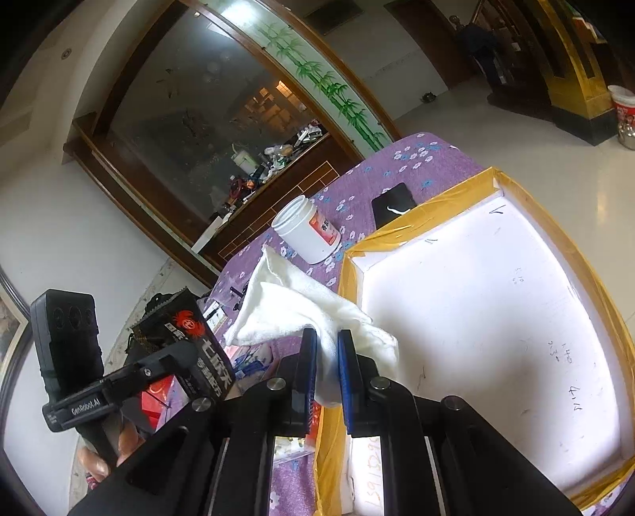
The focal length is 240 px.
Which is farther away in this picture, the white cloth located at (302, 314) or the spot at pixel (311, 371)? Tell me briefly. The white cloth located at (302, 314) is the farther one.
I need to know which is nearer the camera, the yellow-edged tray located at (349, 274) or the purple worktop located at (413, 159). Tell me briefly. the yellow-edged tray
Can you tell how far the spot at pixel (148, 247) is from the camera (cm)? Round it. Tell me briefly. Somewhere near 166 centimetres.
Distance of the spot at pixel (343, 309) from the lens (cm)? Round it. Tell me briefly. Maybe 14 centimetres.
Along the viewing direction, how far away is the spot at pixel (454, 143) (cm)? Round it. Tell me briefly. Maybe 189 centimetres.
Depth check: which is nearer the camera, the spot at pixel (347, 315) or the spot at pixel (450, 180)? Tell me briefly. I'd say the spot at pixel (347, 315).
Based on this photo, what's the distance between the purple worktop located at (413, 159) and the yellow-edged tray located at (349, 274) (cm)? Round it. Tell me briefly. Close to 34 centimetres.
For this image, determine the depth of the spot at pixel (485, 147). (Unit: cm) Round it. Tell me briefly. That's 154 centimetres.
